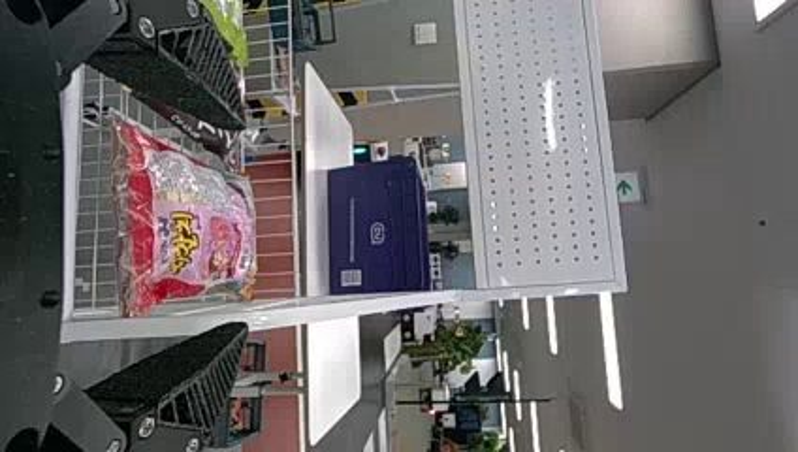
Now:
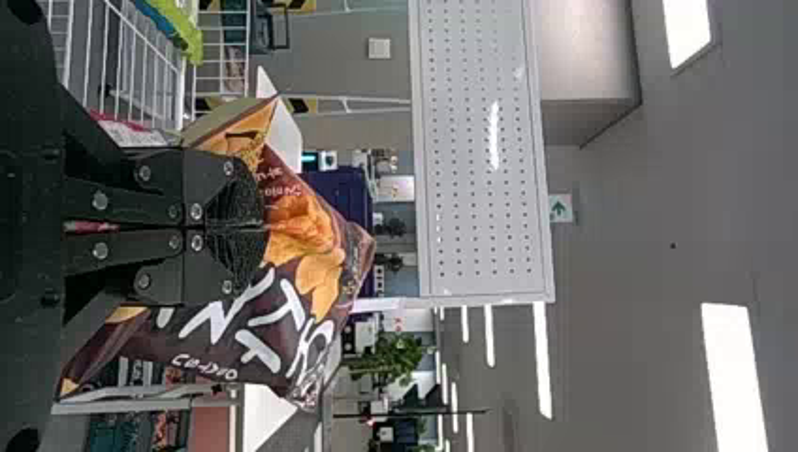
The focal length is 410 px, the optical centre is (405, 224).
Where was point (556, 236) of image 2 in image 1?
[623, 218]
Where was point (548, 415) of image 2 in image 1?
[618, 405]
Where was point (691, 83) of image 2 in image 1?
[778, 37]
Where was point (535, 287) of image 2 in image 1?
[603, 275]
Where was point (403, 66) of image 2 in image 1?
[451, 50]
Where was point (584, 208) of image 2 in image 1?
[652, 185]
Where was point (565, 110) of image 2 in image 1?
[628, 80]
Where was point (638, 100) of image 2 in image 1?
[715, 63]
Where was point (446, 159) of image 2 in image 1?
[500, 141]
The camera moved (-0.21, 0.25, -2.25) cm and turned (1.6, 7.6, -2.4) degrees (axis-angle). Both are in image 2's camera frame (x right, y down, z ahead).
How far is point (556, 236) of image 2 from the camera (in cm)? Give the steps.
Same point in image 1: (623, 218)
Lens distortion: small
Without the rotation = (623, 218) rotated by (-1.6, -7.6, 2.4) degrees = (557, 237)
Shift in x = 557 - 556 = 1 px, too small to triangulate
Depth by eye ≈ 331.4 cm
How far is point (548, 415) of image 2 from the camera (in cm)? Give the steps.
Same point in image 1: (618, 405)
Lens distortion: small
Without the rotation = (618, 405) rotated by (-1.6, -7.6, 2.4) degrees = (548, 416)
Shift in y = 416 - 415 = 1 px, too small to triangulate
Depth by eye ≈ 369.2 cm
